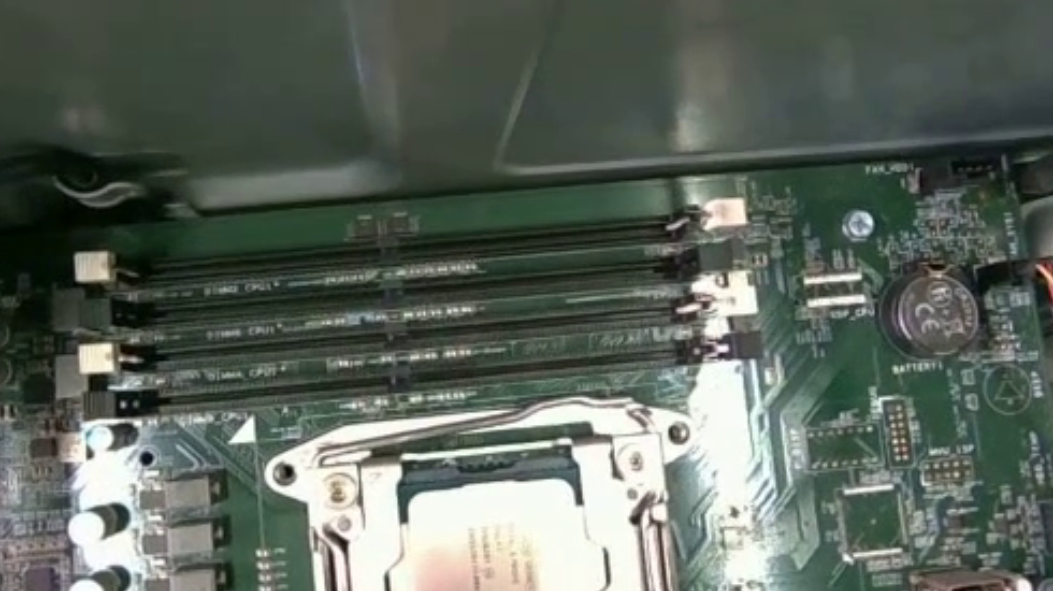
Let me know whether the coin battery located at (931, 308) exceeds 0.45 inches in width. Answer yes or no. Yes.
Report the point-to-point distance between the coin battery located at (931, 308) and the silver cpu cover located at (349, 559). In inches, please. 6.0 inches.
